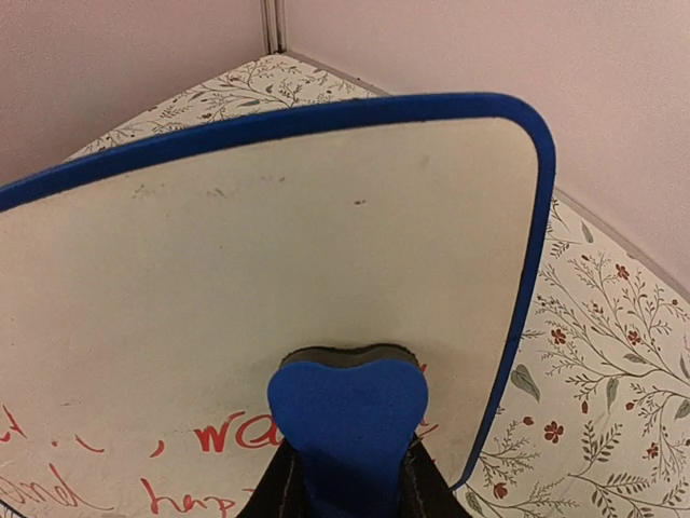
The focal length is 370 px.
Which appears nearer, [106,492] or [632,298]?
[106,492]

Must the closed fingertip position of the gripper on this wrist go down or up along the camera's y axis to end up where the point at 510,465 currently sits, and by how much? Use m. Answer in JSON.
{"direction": "down", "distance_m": 0.091}

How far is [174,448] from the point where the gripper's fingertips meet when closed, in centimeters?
6.2

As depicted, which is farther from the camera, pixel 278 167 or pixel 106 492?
pixel 106 492

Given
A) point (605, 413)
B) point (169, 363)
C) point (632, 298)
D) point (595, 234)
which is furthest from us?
point (595, 234)

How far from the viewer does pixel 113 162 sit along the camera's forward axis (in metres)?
0.06

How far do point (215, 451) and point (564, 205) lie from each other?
0.40 metres

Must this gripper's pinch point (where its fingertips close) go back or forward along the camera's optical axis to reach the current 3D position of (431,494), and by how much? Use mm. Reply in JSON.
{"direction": "back", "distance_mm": 27}

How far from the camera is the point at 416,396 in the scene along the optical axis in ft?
0.26

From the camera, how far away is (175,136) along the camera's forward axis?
0.06 meters

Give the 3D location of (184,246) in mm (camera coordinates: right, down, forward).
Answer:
(-34, -2, 71)

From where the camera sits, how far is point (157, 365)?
3.36 inches

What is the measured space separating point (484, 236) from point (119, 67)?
57.4cm

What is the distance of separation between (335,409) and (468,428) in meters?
0.07

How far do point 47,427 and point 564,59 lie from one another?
1.534ft

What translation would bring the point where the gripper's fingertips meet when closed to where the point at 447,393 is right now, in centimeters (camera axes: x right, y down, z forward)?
(3.1, -0.9, 1.6)

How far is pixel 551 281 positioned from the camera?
298 mm

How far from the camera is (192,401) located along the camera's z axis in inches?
3.67

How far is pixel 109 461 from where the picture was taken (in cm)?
10.5

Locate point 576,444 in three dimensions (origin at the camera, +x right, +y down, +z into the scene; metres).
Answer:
(0.171, 0.139, 0.213)

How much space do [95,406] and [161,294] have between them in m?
0.06

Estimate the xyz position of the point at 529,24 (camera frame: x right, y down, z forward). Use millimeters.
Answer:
(190, -241, 296)

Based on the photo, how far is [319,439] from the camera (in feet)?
0.26

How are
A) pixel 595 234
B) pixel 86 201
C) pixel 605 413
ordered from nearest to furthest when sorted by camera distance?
pixel 86 201
pixel 605 413
pixel 595 234

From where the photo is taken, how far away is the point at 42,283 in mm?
68

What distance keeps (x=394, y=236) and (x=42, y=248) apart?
81 millimetres
